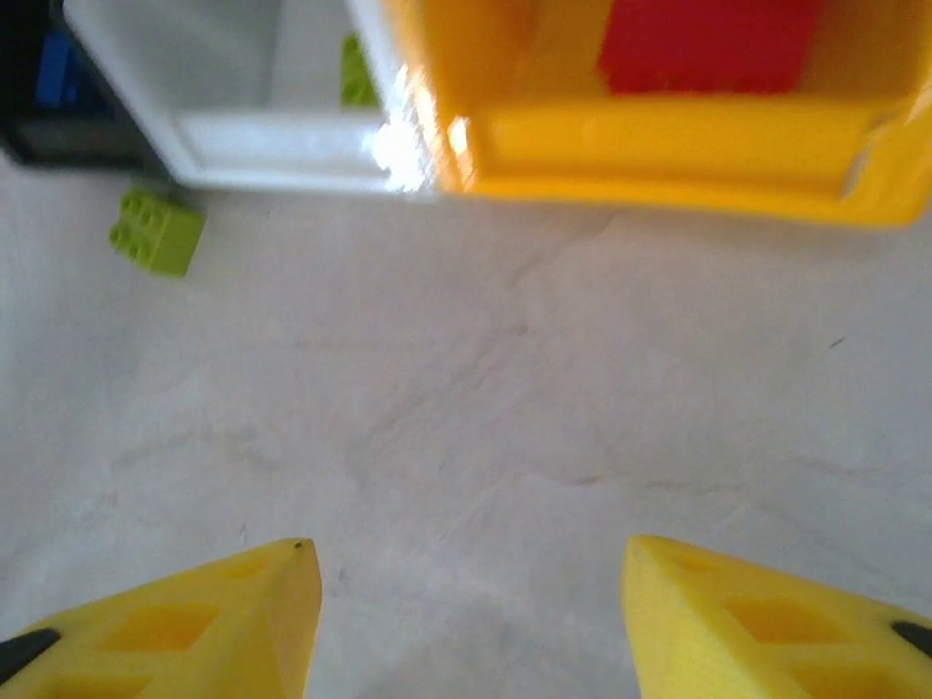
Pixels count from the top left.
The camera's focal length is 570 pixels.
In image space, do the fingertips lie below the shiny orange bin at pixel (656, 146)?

Yes

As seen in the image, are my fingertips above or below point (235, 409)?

Below

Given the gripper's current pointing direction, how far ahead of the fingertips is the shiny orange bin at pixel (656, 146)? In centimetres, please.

~7.8 centimetres

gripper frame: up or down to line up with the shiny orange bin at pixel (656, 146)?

Up

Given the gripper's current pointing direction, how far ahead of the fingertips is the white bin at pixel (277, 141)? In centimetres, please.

~13.5 centimetres

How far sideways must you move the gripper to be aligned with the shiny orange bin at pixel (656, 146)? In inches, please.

Right: 1.8 inches

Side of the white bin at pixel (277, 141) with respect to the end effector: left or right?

Left

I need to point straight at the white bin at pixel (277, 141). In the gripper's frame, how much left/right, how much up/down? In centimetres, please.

Left: 6.3 centimetres, up: 5.1 centimetres

